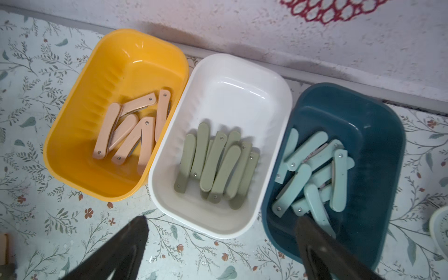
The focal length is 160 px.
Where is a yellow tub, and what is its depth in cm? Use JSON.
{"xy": [134, 64], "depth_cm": 31.8}
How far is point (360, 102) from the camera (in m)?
0.25
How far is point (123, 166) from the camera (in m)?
0.29
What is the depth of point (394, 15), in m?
0.22
